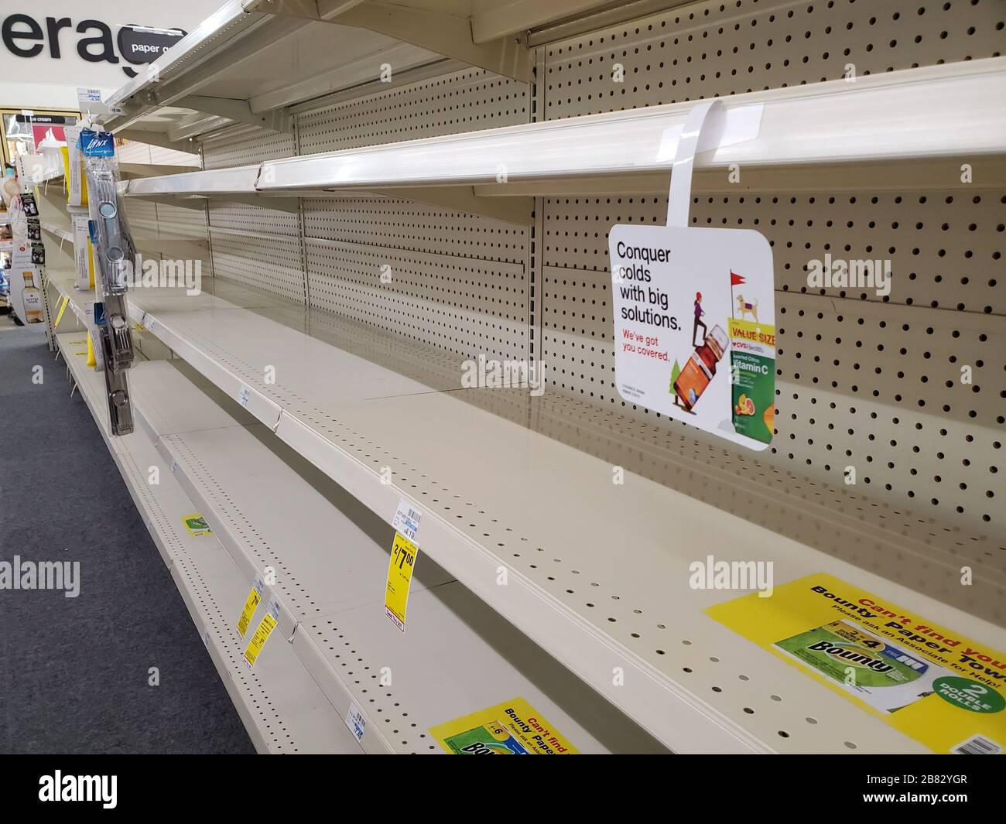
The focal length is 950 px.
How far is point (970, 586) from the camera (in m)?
0.790
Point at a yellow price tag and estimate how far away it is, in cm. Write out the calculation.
Location: (399, 579)
Edges: (395, 625), (405, 536)
Size in pixels = √((405 − 395)² + (625 − 536)²) = 90 px
True size ≈ 9.0 cm
Distance from the camera = focal length × true size / size in pixels = 950 × 9.0 / 90 = 95.0 cm
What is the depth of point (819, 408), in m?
0.976
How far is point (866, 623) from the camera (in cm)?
75.0
